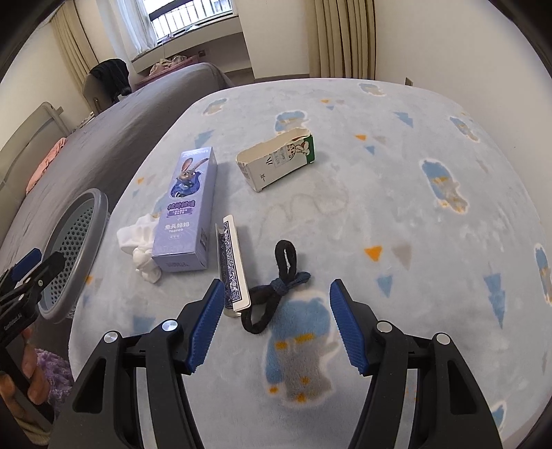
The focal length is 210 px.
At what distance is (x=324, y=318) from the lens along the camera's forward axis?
0.485 feet

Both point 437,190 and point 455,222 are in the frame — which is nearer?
point 455,222

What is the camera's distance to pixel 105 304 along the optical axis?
0.585 ft

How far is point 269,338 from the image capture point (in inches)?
5.76

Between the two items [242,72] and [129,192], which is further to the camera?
[242,72]

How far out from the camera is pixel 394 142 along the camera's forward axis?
0.787 ft

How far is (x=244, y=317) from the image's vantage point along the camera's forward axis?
14.7cm

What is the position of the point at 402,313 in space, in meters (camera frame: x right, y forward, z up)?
(0.097, 0.137, -0.060)

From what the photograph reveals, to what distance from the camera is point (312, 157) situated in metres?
0.23

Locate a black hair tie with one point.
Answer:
(273, 287)

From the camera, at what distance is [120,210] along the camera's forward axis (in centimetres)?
25.8

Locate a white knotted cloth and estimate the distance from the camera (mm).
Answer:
(141, 245), 175 mm

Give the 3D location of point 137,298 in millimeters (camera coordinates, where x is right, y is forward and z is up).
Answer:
(-145, 178, -65)

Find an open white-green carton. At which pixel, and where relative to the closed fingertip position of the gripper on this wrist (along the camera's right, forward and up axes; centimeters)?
[276, 162], offset (-0.2, 8.2, 11.2)

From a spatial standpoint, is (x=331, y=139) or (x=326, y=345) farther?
(x=331, y=139)

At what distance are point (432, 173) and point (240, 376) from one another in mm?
294

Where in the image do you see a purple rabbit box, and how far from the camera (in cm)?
(186, 211), 18.2 cm

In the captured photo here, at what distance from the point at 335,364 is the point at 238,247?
119 mm

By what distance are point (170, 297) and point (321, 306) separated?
0.444 feet

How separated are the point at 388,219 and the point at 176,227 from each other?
19.4 cm

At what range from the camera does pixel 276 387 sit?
0.12 meters
